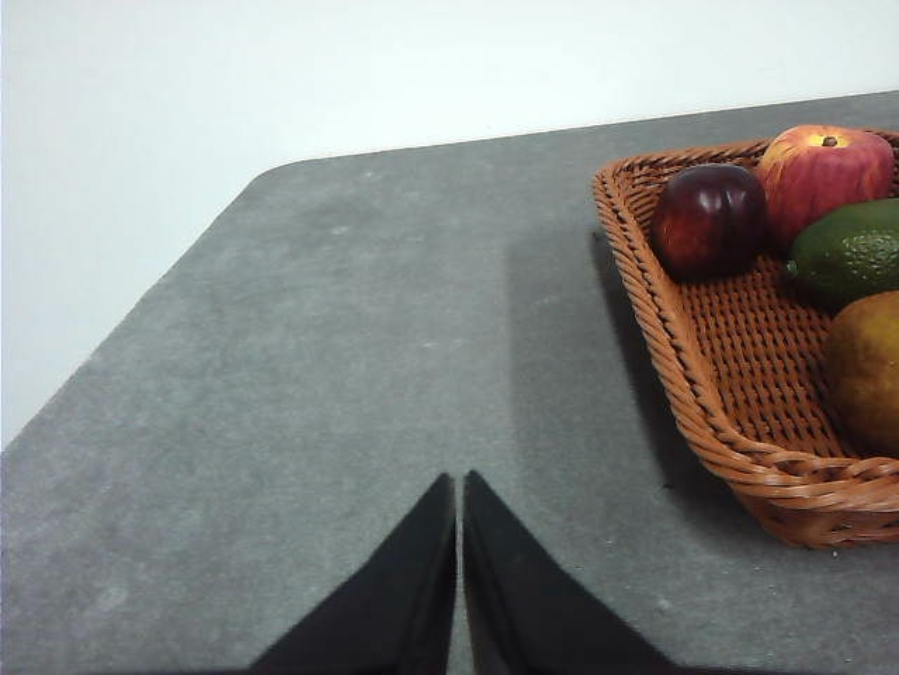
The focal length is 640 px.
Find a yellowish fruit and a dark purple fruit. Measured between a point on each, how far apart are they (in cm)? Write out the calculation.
Yellowish fruit: at (864, 370), depth ≈ 23.6 cm
Dark purple fruit: at (711, 218), depth ≈ 34.0 cm
Difference across the image ≈ 7.7 cm
Depth difference = 34.0 − 23.6 = 10.4 cm
Total distance = √(difference across the image² + depth difference²) = √(7.7² + 10.4²) = 12.9 cm
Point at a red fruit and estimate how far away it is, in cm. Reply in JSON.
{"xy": [825, 170], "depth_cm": 33.6}
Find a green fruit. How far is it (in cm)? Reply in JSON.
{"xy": [850, 249], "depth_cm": 30.5}
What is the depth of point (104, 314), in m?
0.823
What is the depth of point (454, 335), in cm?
37.9
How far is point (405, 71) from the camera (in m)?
0.664
